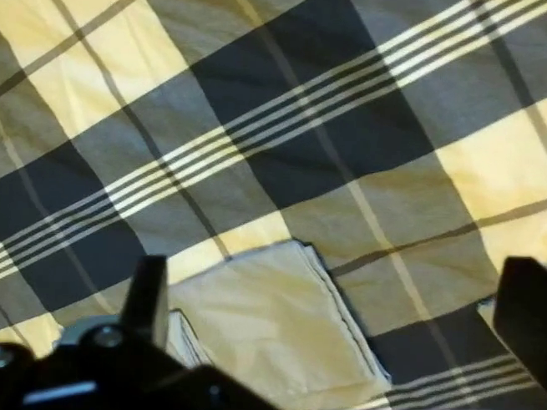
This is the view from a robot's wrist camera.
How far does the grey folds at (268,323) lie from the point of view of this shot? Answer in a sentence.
From the lens, the grey folds at (268,323) is about 65 cm away.

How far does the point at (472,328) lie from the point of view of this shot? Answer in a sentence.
From the lens, the point at (472,328) is about 59 cm away.

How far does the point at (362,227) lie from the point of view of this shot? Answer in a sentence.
From the lens, the point at (362,227) is about 58 cm away.

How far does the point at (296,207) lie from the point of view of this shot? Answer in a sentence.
From the lens, the point at (296,207) is about 58 cm away.

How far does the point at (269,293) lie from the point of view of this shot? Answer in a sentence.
From the lens, the point at (269,293) is about 63 cm away.

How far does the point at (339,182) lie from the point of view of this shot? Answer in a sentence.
From the lens, the point at (339,182) is about 56 cm away.

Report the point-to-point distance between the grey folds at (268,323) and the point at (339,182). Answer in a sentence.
The grey folds at (268,323) and the point at (339,182) are 18 cm apart.

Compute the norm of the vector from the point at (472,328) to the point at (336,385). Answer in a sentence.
distance from the point at (472,328) to the point at (336,385) is roughly 14 cm

